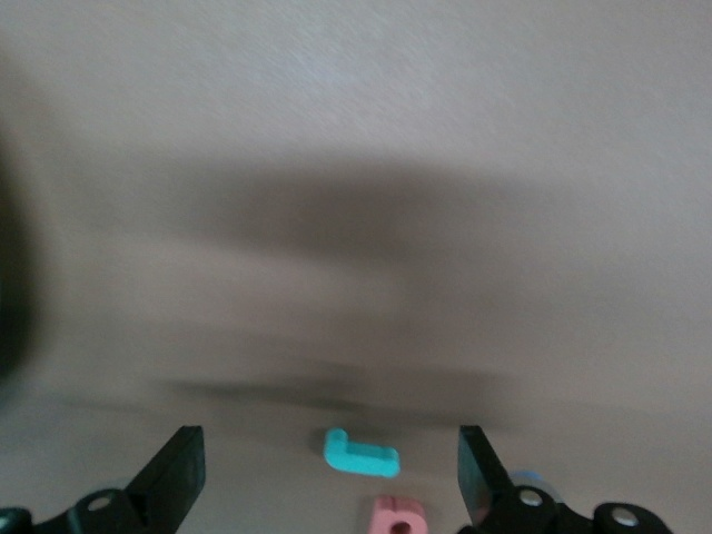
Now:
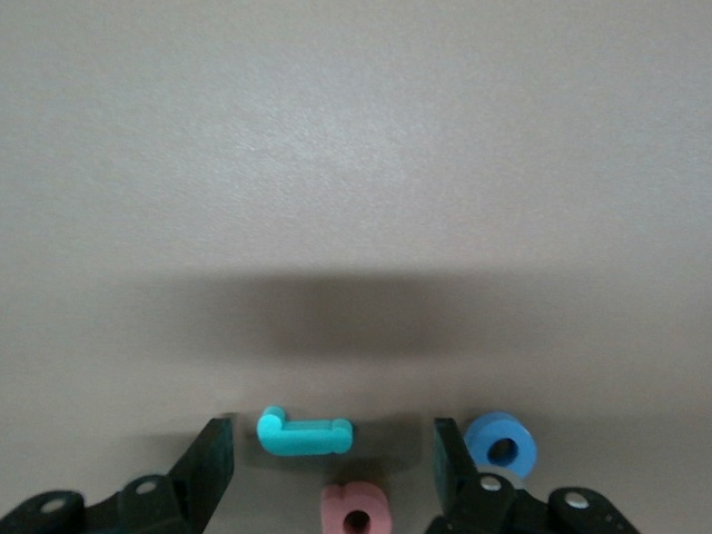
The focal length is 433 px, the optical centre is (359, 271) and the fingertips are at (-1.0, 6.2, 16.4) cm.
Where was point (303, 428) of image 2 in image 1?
[361, 450]
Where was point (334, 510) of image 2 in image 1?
[383, 519]
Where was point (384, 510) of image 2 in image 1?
[423, 523]
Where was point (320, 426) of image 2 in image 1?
[375, 451]
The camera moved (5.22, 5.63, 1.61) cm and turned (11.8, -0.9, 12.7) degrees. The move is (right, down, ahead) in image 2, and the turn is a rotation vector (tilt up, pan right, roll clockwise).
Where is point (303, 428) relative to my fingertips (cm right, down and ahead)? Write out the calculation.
Match in image 1: (361, 450)
Lens distortion: small
Without the rotation = (361, 450) rotated by (-11.8, 0.9, -12.7) degrees = (423, 559)
Disparity in y = 559 - 428 = 131 px
Pixels from centre = 559 - 271 = 288 px
Depth = (focal length × move down - pixels from centre × move ahead) / disparity = (433 × 5.63 - 288 × 1.61) / 131 = (2437.79 - 463.68) / 131 = 1974.11 / 131 = 15.1 cm
Right of the camera = (x - centre x) × depth / focal length = (303 - 359) × 15.1 / 433 = -2.0 cm
Down from the camera = (y - centre y) × depth / focal length = (428 - 271) × 15.1 / 433 = 5.5 cm
Offset = (right, down, depth) - fingertips = (-2.0, 5.5, 15.1) - (-1.0, 6.2, 16.4) = (-1.0, -0.7, -1.3) cm
Would the fingertips close on that exact spot? yes
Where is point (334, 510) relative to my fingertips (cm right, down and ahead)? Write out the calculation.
Match in image 1: (383, 519)
Lens distortion: small
Without the rotation = (383, 519) rotated by (-11.8, 0.9, -12.7) degrees = (468, 640)
Disparity in x = 468 - 334 = 134 px
Pixels from centre = 468 - 359 = 109 px
Depth = (focal length × move right - pixels from centre × move ahead) / disparity = (433 × 5.22 - 109 × 1.61) / 134 = (2260.26 - 175.49) / 134 = 2084.77 / 134 = 15.6 cm
Right of the camera = (x - centre x) × depth / focal length = (334 - 359) × 15.6 / 433 = -0.9 cm
Down from the camera = (y - centre y) × depth / focal length = (510 - 271) × 15.6 / 433 = 8.6 cm
Offset = (right, down, depth) - fingertips = (-0.9, 8.6, 15.6) - (-1.0, 6.2, 16.4) = (0.1, 2.4, -0.8) cm
Would the fingertips close on that exact spot? no
